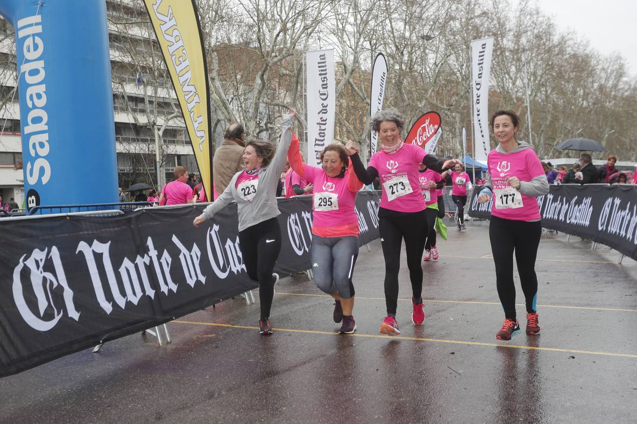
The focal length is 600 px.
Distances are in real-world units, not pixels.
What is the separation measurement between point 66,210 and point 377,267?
17.4 feet

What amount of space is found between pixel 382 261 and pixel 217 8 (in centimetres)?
1436

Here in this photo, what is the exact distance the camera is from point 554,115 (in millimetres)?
65307

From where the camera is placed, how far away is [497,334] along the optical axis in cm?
544

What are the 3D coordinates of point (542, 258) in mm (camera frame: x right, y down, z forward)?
(4197, 879, 11228)

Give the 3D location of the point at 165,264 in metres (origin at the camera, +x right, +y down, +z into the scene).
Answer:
(-1.53, 0.52, 5.98)

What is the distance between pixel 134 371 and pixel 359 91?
3282 centimetres

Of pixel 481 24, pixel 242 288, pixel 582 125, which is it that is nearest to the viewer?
pixel 242 288

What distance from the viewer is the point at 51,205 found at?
8669mm

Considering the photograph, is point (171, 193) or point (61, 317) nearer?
point (61, 317)

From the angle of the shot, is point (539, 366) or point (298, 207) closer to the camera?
point (539, 366)

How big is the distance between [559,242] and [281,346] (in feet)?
35.6

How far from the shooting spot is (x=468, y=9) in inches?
1567

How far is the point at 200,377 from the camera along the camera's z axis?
4730 mm

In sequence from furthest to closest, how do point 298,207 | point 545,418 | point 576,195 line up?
point 576,195
point 298,207
point 545,418

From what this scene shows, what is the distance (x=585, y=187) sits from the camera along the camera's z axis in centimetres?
1378

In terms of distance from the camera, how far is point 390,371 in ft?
15.3

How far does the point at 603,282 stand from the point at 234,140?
551 cm

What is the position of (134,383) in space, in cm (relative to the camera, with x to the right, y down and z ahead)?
(-144, 134, 466)

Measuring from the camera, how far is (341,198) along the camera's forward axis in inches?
226

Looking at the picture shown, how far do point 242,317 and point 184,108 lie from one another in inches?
142

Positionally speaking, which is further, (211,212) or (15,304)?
(211,212)

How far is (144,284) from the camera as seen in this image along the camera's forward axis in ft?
18.4
